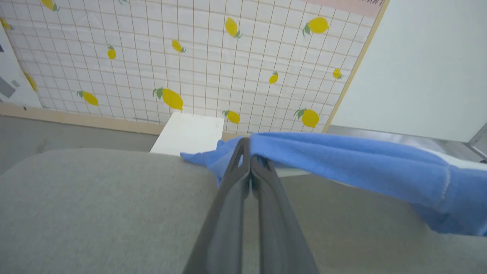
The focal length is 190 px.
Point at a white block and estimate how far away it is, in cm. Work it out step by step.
Position in the image: (188, 133)
Edge pixels: (162, 131), (219, 139)
Size in pixels = sqrt((219 - 162)^2 + (139 - 131)^2) = 58 px
Real size ≈ 21.6 cm
Distance = focal length * real size / size in pixels = 190 * 21.6 / 58 = 70.8 cm
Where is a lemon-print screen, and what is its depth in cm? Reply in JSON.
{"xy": [190, 57], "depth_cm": 67.2}
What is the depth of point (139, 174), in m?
0.288
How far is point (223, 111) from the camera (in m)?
0.806
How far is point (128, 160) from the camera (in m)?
0.309
